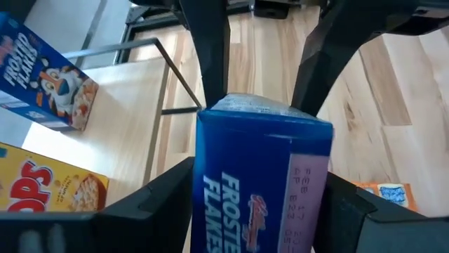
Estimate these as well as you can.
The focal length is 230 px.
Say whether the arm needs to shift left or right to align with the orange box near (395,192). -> right
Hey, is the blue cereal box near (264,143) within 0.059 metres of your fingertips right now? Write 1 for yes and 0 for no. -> 1
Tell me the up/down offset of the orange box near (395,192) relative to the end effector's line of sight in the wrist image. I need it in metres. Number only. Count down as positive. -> +0.068
